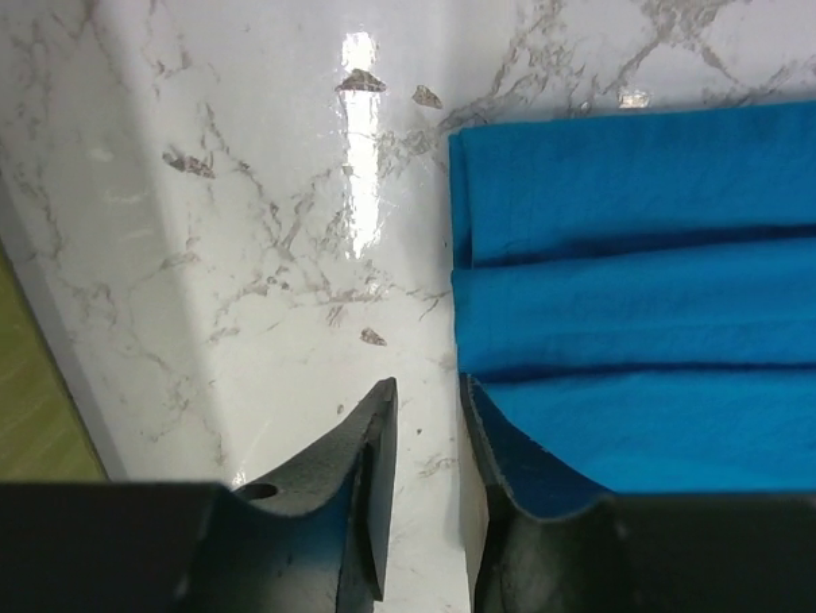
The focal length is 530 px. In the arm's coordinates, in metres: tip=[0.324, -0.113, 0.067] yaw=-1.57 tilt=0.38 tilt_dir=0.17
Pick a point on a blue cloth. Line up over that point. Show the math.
Blue cloth: at (656, 263)
Where the gripper would land: (436, 305)
Error right in the picture ≈ 0.072 m
Error up in the picture ≈ 0.023 m
Picture right, in the arm's axes = (cos(yaw), sin(yaw)) = (cos(-1.57), sin(-1.57)) = (0.001, -1.000)
Picture up, in the arm's axes = (-sin(yaw), cos(yaw)) = (1.000, 0.001)
Move = error right × picture right + error up × picture up = 0.072 × (0.001, -1.000) + 0.023 × (1.000, 0.001) = (0.023, -0.072) m
New position = tip + move = (0.324, -0.113) + (0.023, -0.072) = (0.347, -0.185) m
Length of the move = √(0.023² + (-0.072)²) = 0.076 m
Lined up before moving (within 0.02 m)? 0.076 ≥ 0.02, so no
